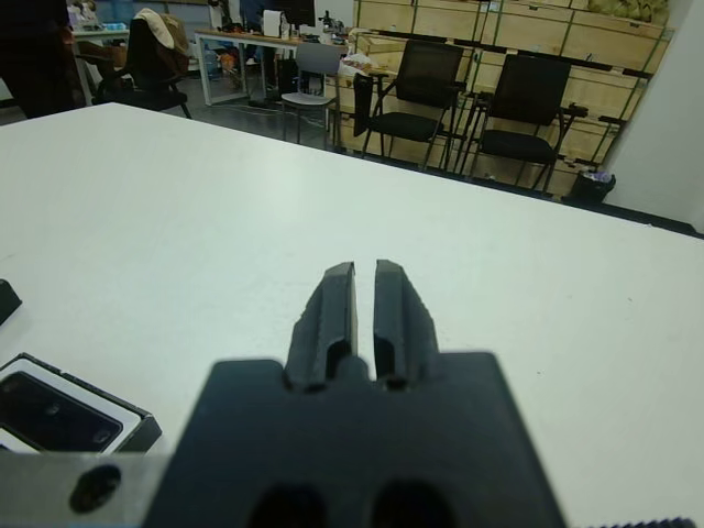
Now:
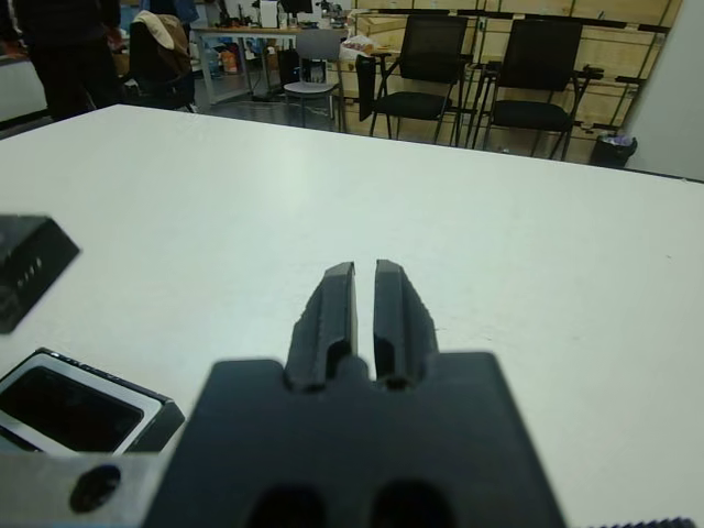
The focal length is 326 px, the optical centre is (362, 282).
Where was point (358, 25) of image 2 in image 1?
[358, 44]
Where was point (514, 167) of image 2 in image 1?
[497, 200]
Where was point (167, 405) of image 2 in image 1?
[146, 419]
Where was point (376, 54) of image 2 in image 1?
[374, 74]
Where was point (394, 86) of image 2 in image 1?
[389, 106]
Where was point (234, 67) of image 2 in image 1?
[233, 70]
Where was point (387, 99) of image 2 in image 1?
[382, 118]
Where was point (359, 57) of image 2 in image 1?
[357, 75]
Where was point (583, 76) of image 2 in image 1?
[568, 113]
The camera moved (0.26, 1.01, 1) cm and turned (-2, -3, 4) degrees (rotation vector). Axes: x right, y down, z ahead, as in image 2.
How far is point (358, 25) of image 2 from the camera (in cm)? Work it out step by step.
Match in image 1: (358, 44)
Lens distortion: small
With the camera's turn undone = (358, 44) rotated by (2, 3, -4) degrees = (358, 27)
Disparity in y = 27 − 25 = 2 px, too small to triangulate
Depth by eye ≈ 268.2 cm
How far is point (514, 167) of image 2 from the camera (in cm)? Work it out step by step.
Match in image 1: (497, 200)
Lens distortion: small
With the camera's turn undone = (497, 200) rotated by (2, 3, -4) degrees = (512, 176)
Disparity in y = 176 − 167 = 9 px, too small to triangulate
Depth by eye ≈ 48.0 cm
